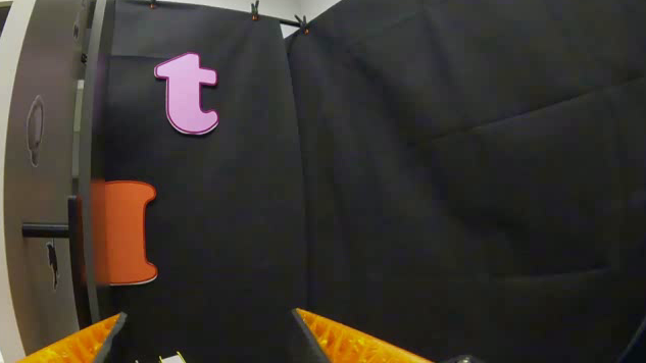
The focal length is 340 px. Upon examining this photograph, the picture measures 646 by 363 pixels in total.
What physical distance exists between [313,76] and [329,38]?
0.108 m

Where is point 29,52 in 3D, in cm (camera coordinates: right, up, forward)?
(-9.3, 5.1, 6.7)

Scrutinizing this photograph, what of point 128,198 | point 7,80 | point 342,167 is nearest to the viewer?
point 7,80

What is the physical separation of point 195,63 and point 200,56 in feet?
0.096

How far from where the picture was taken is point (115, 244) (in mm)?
418

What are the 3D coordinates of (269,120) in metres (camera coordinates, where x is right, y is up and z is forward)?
(-0.106, 0.141, 0.655)

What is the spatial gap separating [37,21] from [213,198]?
50.7 cm

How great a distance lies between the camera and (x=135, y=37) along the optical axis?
0.470m

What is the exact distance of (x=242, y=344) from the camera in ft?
1.852

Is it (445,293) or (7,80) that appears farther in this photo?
(445,293)

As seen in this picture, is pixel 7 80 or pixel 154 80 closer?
pixel 7 80

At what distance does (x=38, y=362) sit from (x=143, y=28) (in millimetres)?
633

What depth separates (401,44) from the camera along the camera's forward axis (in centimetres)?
53.4

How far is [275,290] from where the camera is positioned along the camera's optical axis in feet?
2.053

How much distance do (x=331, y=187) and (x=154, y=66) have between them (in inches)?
17.07

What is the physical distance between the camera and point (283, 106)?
684 millimetres

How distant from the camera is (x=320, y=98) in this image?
2.244 ft

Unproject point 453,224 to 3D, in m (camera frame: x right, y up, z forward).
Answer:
(0.214, -0.076, 0.490)

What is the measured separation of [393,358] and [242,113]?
1.948 ft

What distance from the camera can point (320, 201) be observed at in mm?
685

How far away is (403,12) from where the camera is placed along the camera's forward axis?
0.520 meters

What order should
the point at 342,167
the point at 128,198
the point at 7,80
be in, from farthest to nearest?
the point at 342,167 → the point at 128,198 → the point at 7,80

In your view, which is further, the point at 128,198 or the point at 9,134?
the point at 128,198
